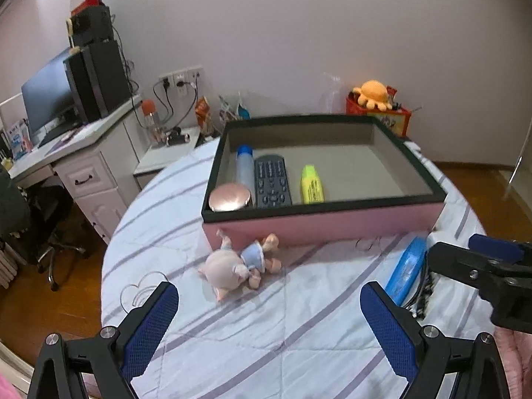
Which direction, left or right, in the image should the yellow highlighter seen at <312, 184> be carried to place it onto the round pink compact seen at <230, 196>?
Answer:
left
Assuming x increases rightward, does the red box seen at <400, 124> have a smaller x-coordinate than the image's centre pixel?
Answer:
no
